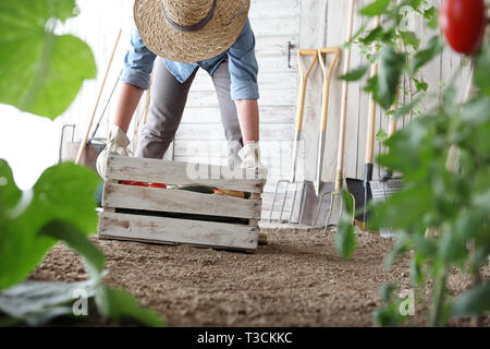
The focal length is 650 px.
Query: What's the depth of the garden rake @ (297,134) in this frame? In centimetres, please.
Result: approx. 340.9cm
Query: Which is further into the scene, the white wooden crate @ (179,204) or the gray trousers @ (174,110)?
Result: the gray trousers
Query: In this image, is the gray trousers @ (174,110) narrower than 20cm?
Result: no
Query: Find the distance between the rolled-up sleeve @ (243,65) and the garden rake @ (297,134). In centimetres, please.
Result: approx. 114.4cm
